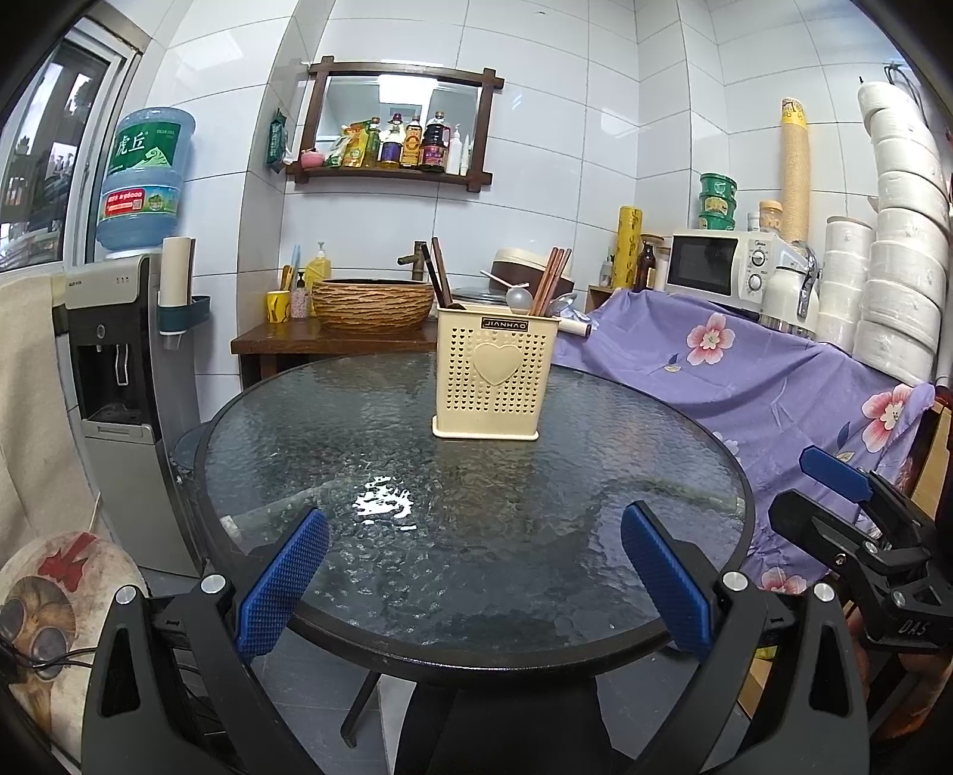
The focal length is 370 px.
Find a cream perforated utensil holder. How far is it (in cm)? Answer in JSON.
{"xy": [494, 356], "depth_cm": 41.6}
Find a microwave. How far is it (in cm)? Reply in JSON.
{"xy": [722, 267], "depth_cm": 88.8}
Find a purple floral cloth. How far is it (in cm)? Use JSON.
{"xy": [772, 394], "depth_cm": 62.3}
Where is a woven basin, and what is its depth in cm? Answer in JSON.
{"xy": [358, 305], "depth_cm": 92.1}
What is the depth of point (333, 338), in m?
0.911
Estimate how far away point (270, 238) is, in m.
1.041
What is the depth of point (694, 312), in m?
0.929
